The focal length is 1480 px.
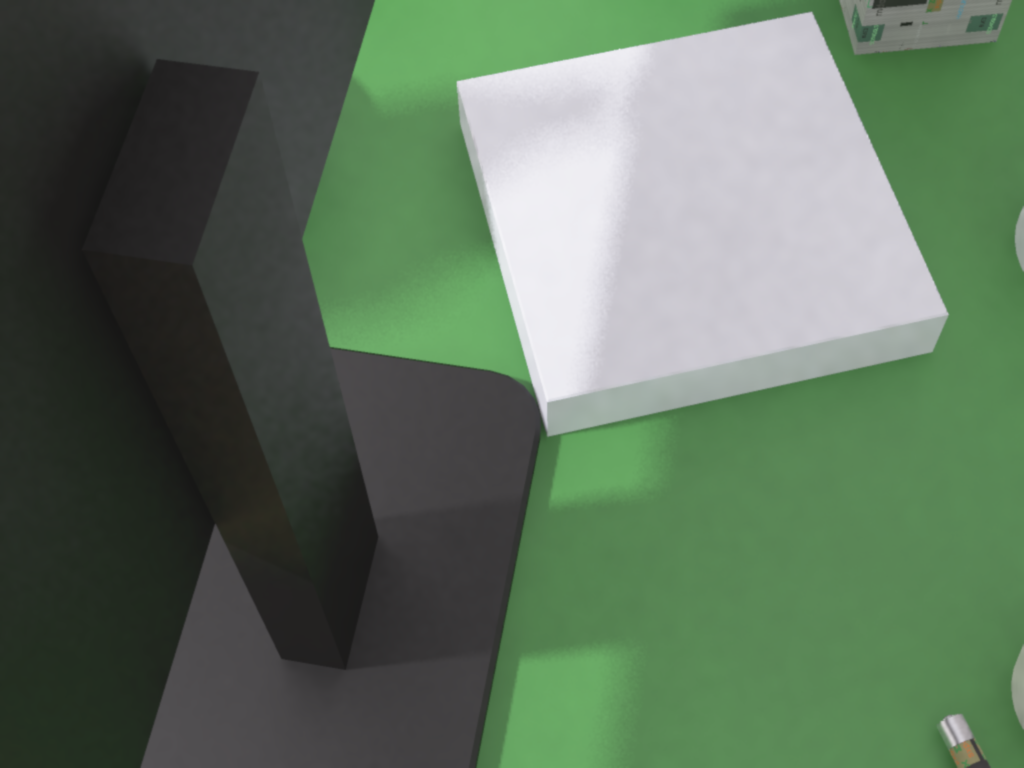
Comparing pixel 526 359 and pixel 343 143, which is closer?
pixel 526 359

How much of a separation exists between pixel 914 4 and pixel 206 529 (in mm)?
425

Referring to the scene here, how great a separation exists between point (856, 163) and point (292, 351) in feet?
1.051

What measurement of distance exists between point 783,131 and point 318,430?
0.290m

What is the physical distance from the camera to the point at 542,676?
56.0 cm

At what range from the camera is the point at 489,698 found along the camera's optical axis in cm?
55.3

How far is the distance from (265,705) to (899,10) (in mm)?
420

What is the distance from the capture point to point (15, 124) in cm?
28.5

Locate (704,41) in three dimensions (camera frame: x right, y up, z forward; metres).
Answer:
(0.088, 0.156, 0.673)

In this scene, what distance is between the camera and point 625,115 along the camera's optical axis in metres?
0.653

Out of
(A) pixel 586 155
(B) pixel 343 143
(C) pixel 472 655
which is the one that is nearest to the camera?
(C) pixel 472 655

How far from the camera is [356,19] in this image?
0.533m

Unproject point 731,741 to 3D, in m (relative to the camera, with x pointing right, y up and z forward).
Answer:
(0.081, -0.132, 0.546)

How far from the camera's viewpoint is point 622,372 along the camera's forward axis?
58.9 centimetres

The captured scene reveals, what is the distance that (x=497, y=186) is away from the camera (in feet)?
2.085

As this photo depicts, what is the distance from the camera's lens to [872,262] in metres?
0.612

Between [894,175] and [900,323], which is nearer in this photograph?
[900,323]

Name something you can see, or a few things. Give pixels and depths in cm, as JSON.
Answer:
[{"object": "box", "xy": [692, 223], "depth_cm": 62.4}]
